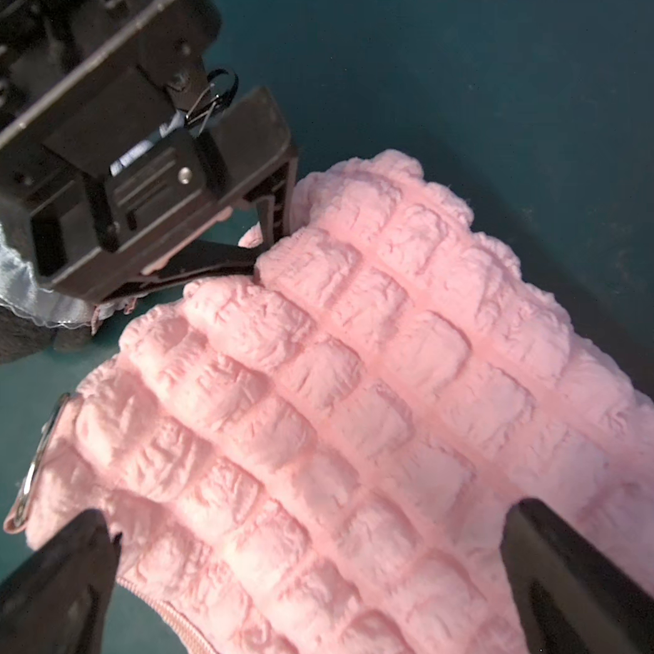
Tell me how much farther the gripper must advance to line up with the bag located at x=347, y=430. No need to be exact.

It's 4 cm.

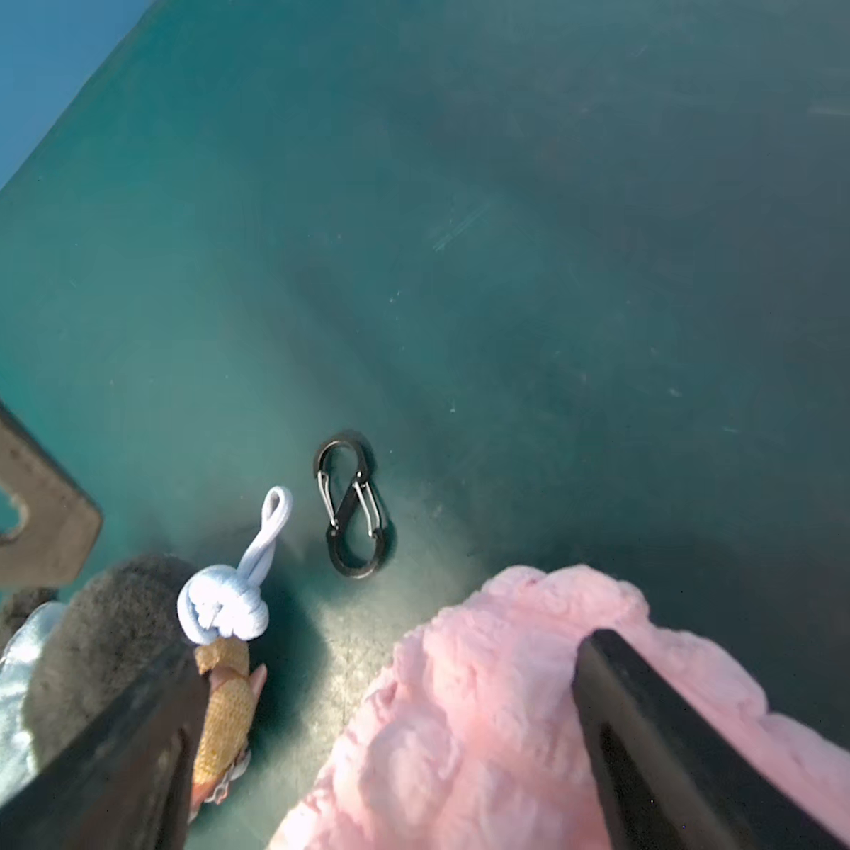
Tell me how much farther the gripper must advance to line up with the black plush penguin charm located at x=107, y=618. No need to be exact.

It's 3 cm.

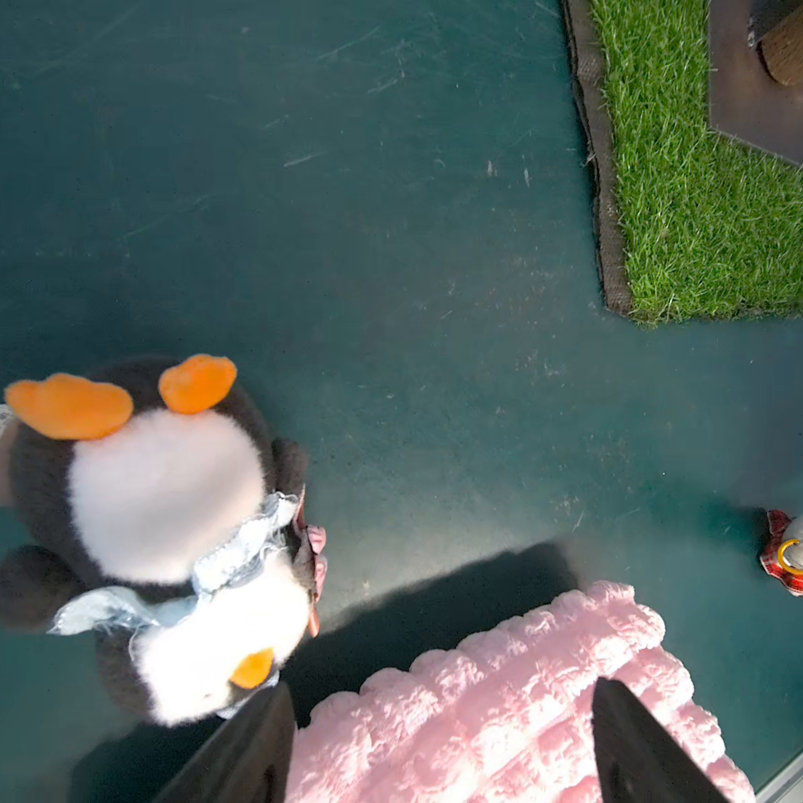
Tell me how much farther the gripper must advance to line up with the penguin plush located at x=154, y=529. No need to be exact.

It's 3 cm.

